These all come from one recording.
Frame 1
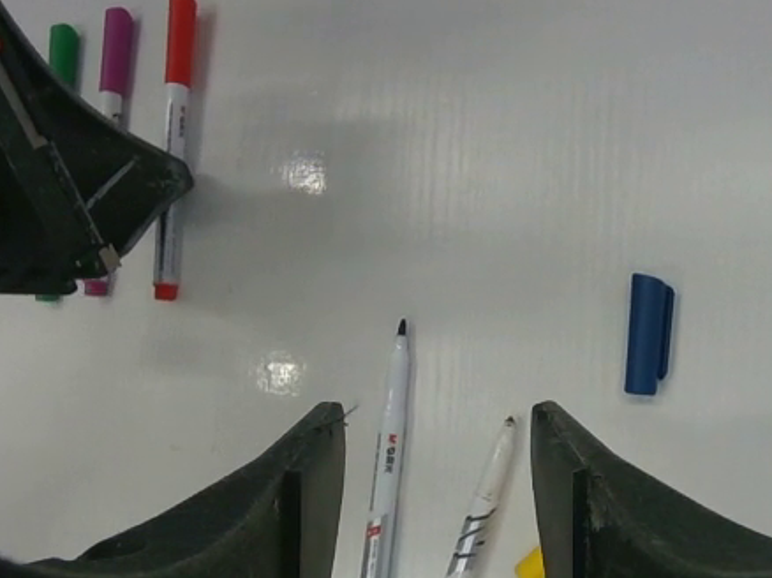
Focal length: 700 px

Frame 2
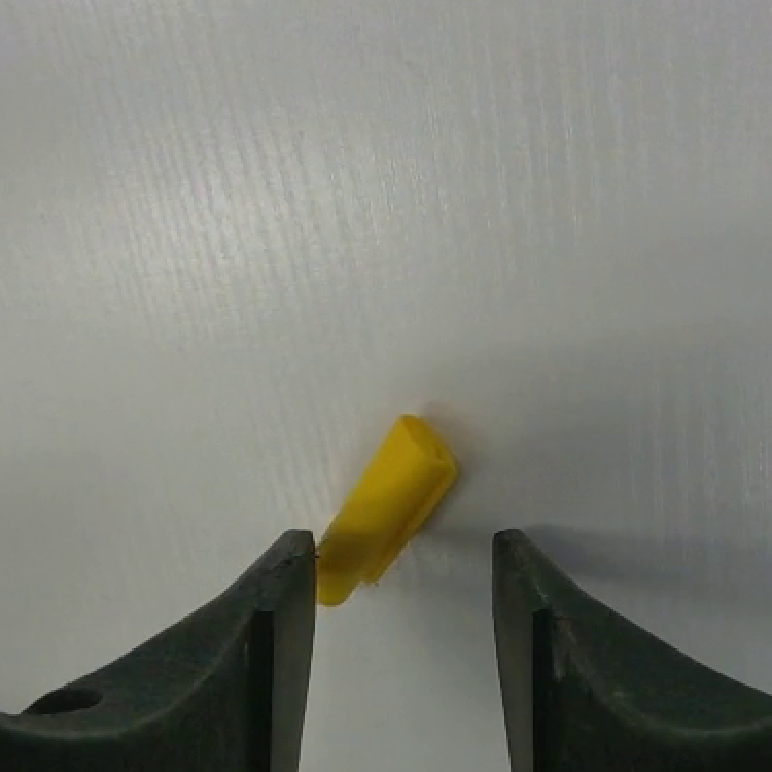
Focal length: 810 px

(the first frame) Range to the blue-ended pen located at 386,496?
Estimated at 27 cm.
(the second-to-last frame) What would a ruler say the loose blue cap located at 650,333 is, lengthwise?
close to 4 cm
